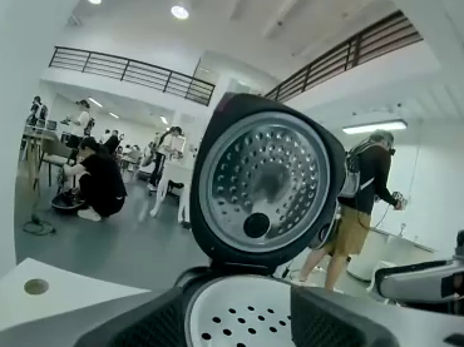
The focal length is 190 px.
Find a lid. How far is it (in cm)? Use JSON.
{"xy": [267, 169], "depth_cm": 28.8}
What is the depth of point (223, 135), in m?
0.244
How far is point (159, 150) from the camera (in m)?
3.883
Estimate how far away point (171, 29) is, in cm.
421.8
